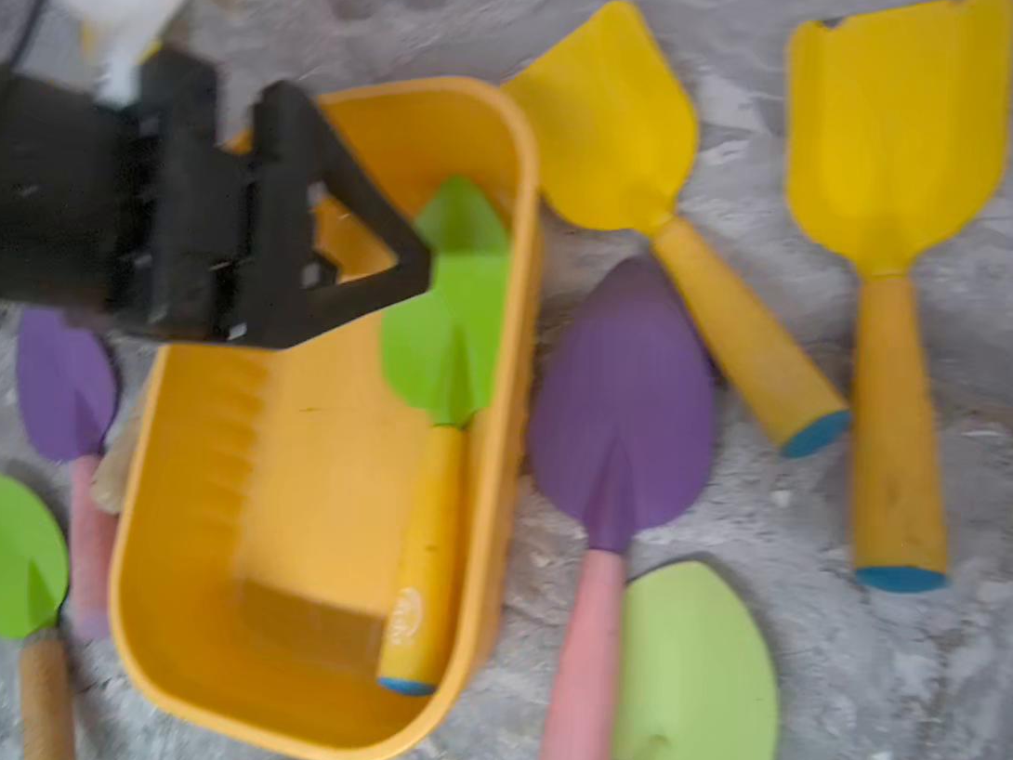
**For a narrow frame that holds only half the photo, left or right, which half should go in so the yellow shovel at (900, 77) is excluded?**
Left

**If this photo were mirrored horizontally, would the pink handle at (584, 697) appear to the right or left of the yellow handle at (794, 399)?**
Right

**Which way would a fan aimed from the pink handle at (584, 697) at the yellow shovel push the air, left or right as seen by the camera?**
Right

**Reading the image line by line, starting at the top like a page of text, which of the yellow shovel or the pink handle at (584, 697) comes later?**
The pink handle

